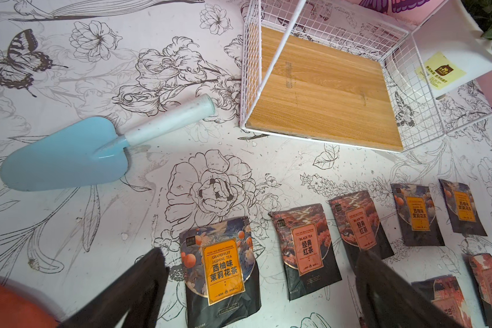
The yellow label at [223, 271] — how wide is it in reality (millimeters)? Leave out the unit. 36
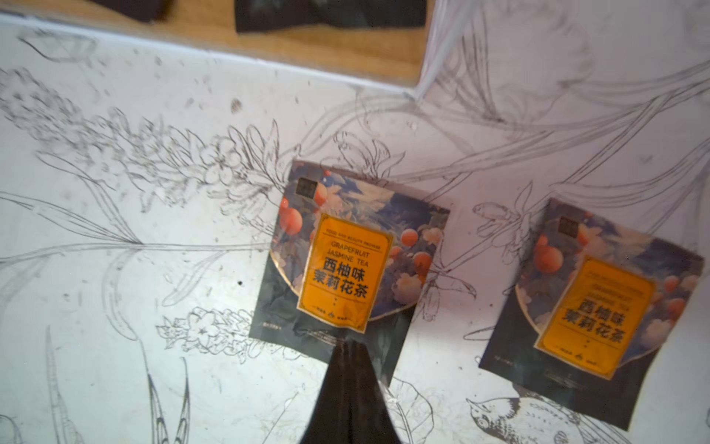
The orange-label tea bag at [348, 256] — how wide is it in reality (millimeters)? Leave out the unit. 38
